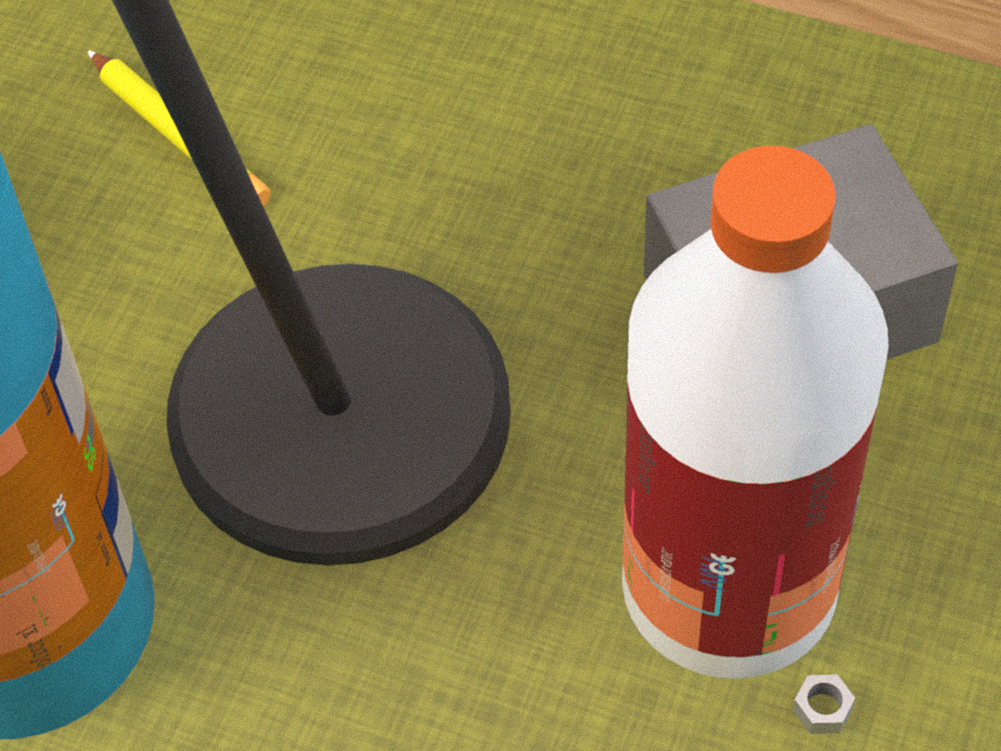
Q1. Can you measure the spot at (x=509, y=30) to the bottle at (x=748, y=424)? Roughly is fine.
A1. Around 32 centimetres.

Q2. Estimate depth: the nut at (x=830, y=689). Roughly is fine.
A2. It's 67 centimetres away.

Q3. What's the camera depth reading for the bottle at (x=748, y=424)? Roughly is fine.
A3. That's 56 centimetres.

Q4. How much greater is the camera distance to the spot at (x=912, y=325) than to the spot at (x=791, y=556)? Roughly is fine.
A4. My estimate is 11 centimetres.

